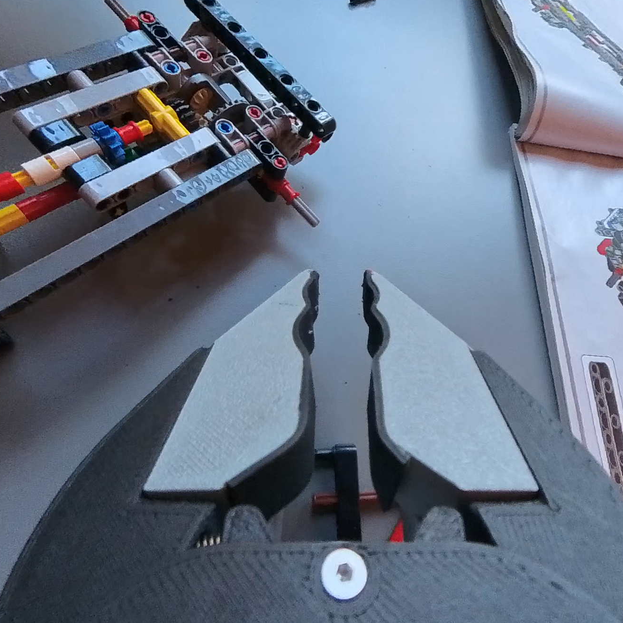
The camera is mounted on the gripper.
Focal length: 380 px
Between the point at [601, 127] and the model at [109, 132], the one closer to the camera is the model at [109, 132].
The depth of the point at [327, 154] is 21.5 centimeters.
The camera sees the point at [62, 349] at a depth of 16.0 centimeters.
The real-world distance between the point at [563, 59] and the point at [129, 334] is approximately 31.1 centimeters.
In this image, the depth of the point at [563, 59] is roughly 24.2 centimeters.
